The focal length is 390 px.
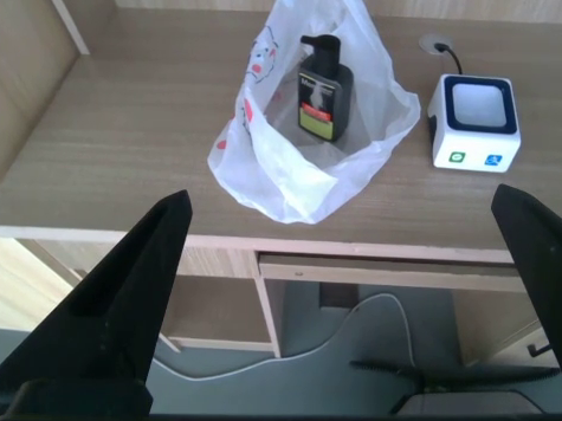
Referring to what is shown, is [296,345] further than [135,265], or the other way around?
[296,345]

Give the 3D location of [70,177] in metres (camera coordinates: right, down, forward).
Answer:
(-0.258, -0.039, 0.498)

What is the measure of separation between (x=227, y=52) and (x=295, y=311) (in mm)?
716

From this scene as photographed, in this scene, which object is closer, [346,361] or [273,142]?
[273,142]

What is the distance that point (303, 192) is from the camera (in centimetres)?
39.7

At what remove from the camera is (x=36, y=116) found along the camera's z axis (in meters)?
0.574

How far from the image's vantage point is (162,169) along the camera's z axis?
0.501 meters

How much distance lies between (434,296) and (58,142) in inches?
38.96

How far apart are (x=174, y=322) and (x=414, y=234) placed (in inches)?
29.22

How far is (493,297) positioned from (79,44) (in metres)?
0.933

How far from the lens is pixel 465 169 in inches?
19.27

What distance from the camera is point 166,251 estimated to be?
0.346 ft

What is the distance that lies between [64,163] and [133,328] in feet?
1.620

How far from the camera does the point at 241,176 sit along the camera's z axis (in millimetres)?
434

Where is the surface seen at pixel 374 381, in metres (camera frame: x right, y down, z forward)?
(0.235, 0.433, 0.980)

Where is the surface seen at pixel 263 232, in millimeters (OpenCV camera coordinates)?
(-20, 25, 443)

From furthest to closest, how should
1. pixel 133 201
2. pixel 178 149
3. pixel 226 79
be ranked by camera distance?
1. pixel 226 79
2. pixel 178 149
3. pixel 133 201

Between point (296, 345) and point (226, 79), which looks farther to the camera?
point (296, 345)

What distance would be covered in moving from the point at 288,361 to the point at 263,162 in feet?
2.454

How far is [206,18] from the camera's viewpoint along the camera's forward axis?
698 millimetres

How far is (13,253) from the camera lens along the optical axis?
62.0cm

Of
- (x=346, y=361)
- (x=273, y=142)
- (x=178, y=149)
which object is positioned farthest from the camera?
(x=346, y=361)

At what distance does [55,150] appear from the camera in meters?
0.526
